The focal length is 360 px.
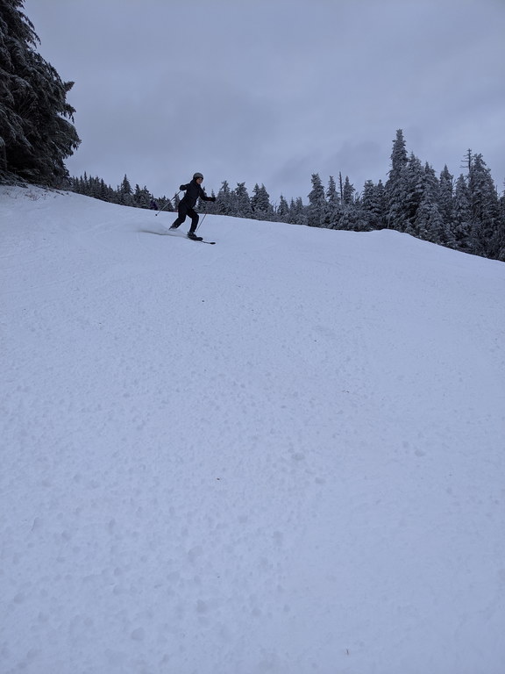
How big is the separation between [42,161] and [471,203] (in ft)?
149

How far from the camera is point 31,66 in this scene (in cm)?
1168

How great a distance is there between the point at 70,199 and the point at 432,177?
4017 cm

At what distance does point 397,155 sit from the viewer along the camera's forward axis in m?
40.9

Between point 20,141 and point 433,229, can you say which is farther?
point 433,229

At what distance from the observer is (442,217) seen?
3872 cm

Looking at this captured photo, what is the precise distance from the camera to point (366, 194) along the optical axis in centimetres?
4456

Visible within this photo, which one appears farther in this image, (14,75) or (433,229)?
(433,229)

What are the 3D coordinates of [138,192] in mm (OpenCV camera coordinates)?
(-23203, -29474, 73438)

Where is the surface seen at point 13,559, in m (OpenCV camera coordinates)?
(-1.58, 1.47, 2.38)

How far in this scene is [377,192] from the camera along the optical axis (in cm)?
4488

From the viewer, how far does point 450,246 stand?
38594 millimetres

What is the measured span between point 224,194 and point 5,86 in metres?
56.0

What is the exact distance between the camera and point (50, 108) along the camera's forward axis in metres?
12.6

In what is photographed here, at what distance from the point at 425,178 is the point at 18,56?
35.8 meters

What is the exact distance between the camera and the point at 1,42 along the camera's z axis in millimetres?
10617

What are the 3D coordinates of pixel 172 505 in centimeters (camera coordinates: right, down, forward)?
(-64, 134, 285)

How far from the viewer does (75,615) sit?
2.15m

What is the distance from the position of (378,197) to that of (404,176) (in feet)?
22.0

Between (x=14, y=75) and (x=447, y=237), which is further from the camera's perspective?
(x=447, y=237)

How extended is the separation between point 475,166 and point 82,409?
55.9 meters
